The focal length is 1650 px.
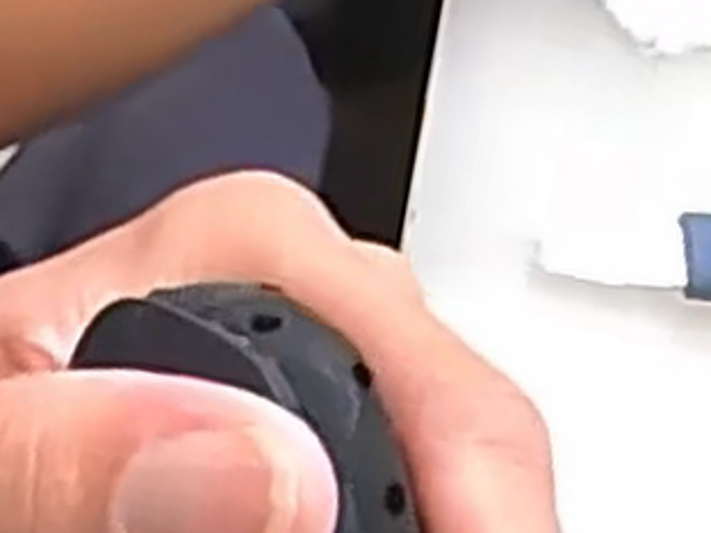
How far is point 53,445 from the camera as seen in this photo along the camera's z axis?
0.552 feet

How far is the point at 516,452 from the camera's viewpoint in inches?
7.44

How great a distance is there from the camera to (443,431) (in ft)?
0.611

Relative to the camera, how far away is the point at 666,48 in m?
0.574

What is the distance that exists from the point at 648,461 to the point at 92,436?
34.0cm

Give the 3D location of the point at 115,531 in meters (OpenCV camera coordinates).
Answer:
(-0.024, 0.026, 0.165)

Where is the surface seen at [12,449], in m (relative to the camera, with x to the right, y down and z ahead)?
(-0.035, 0.019, 0.170)

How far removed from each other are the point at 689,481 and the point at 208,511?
34.4 centimetres

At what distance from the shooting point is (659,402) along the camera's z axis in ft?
1.615

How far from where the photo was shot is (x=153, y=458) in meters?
0.164

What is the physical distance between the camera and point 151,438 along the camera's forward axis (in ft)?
0.542

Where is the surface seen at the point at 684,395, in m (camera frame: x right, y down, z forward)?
(0.097, 0.038, 0.493)

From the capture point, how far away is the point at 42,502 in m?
0.167

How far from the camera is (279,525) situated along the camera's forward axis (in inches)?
6.14
